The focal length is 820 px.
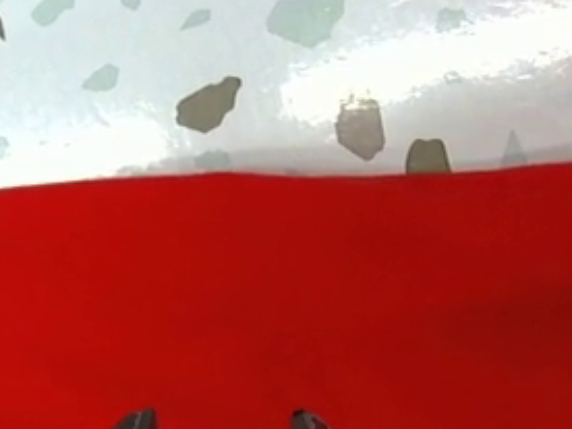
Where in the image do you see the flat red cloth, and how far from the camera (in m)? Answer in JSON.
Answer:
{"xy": [173, 282], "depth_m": 0.220}

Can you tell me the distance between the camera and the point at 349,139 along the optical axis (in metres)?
0.214

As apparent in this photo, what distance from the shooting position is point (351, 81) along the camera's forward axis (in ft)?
0.698

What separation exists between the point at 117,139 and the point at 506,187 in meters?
0.102

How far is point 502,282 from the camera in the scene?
20.4 centimetres

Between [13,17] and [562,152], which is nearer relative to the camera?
[562,152]

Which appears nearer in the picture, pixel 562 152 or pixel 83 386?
pixel 562 152

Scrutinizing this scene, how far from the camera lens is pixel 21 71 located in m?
0.228

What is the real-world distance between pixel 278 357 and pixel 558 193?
0.080 m

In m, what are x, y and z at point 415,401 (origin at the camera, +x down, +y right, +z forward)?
(0.049, 0.034, 0.211)

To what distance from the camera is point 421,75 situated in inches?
8.25

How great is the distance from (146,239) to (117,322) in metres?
0.025

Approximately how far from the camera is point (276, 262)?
21.4 cm

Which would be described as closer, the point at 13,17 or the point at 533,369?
the point at 533,369

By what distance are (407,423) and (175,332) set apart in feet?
0.220

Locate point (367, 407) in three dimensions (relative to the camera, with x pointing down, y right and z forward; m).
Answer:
(0.051, 0.022, 0.213)

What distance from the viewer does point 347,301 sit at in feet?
0.694

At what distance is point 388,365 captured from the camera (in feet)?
0.693
